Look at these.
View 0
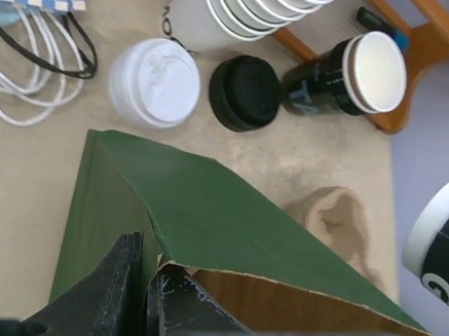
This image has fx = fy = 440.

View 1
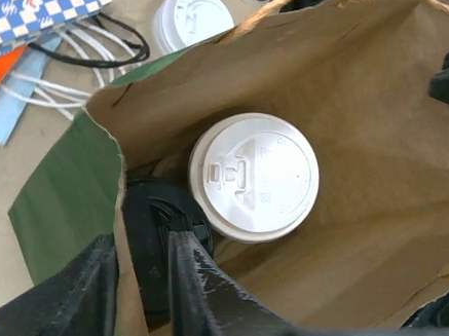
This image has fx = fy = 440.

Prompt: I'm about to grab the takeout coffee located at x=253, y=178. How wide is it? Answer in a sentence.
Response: My estimate is 8.3 cm.

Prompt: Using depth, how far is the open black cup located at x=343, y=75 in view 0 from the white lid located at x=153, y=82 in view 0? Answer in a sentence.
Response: That's roughly 20.7 cm.

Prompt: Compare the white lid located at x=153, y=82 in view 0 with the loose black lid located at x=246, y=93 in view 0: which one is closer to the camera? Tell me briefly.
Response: The white lid, it seems.

